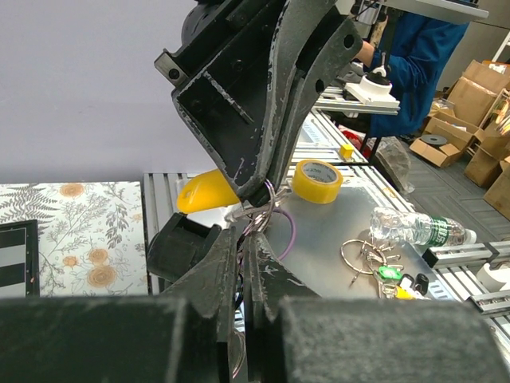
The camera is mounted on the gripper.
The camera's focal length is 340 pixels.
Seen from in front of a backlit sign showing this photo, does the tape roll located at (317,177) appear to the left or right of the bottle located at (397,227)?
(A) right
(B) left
B
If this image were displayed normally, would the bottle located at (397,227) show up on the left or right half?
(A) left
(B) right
B
